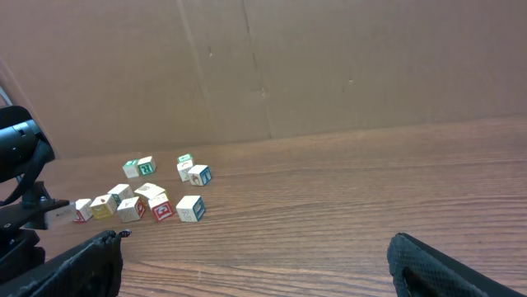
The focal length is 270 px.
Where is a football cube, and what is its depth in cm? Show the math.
Pixel: (83, 203)
Endpoints: (83, 199), (83, 222)
Span in pixels = 222 − 199 = 23 px
Real span ≈ 4.2 cm
Distance = focal length × real span ÷ span in pixels = 270 × 4.2 ÷ 23 = 49.3 cm
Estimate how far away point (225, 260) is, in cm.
33.8
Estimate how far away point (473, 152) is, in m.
0.43
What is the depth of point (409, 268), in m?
0.08
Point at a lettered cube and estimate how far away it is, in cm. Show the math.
Pixel: (160, 203)
Endpoints: (156, 197), (165, 218)
Span in pixels = √((165 − 156)² + (218 − 197)²) = 23 px
Real span ≈ 3.9 cm
Distance = focal length × real span ÷ span in pixels = 270 × 3.9 ÷ 23 = 45.8 cm
